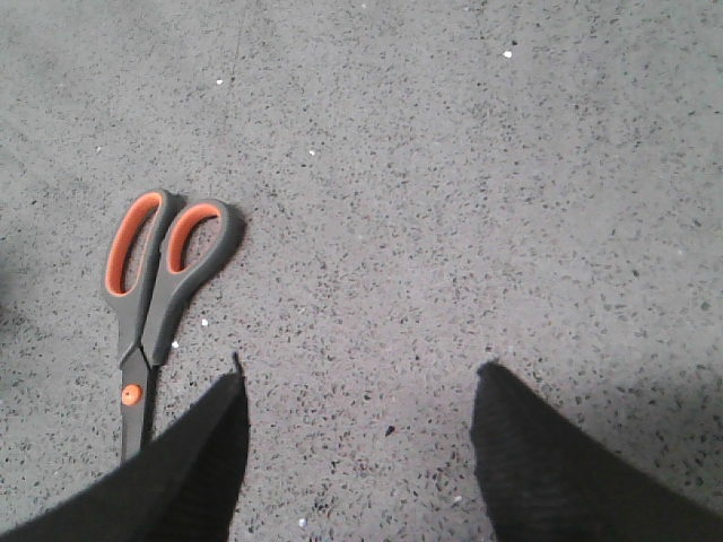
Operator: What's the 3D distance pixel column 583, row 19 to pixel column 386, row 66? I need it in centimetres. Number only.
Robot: 11.1
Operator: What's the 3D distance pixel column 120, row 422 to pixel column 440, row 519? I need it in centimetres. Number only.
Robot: 16.2
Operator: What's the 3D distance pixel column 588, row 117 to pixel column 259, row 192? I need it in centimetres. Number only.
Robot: 17.9
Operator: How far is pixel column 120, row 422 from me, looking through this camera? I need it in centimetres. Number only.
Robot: 27.3
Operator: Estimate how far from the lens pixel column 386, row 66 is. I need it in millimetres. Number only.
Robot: 336
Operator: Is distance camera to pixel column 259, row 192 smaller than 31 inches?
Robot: yes
